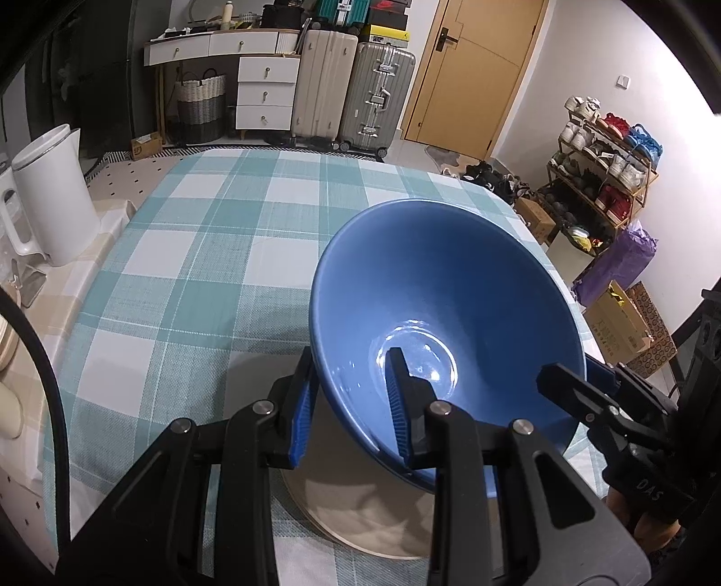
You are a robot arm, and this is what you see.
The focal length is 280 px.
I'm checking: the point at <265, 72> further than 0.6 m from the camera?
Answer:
yes
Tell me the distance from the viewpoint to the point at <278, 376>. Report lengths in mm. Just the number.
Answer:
239
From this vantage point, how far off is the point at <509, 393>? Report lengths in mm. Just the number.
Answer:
164
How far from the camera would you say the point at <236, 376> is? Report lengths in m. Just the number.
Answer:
0.228
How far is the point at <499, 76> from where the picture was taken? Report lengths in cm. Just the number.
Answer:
199.6
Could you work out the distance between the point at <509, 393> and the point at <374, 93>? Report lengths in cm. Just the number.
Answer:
204.5
